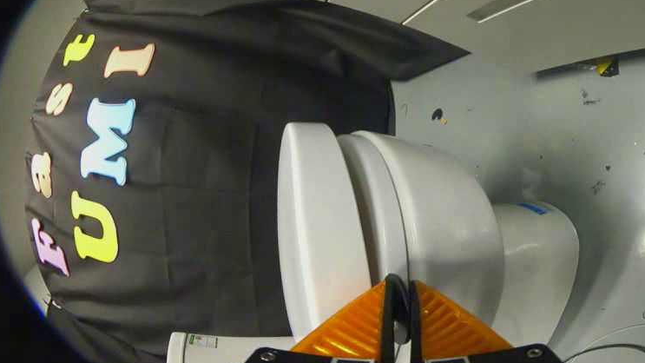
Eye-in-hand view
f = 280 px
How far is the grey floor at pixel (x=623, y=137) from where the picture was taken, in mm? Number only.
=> 168
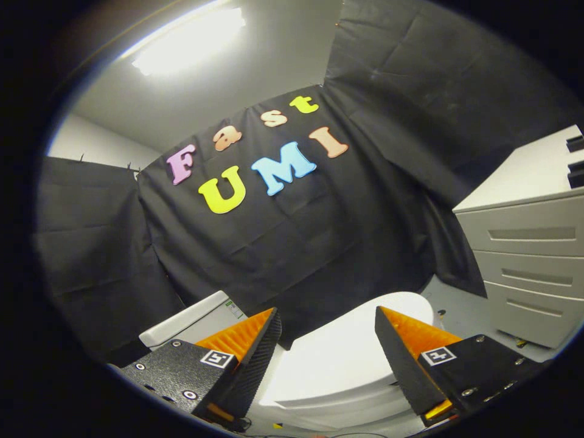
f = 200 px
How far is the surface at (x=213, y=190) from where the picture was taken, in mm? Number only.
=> 1231
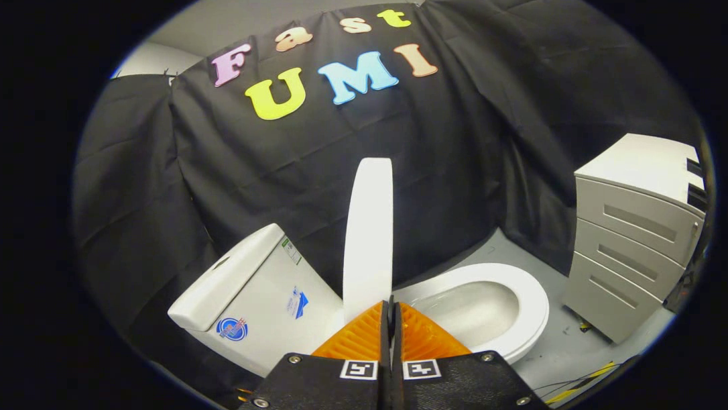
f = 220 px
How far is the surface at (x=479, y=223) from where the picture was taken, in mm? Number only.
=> 1049
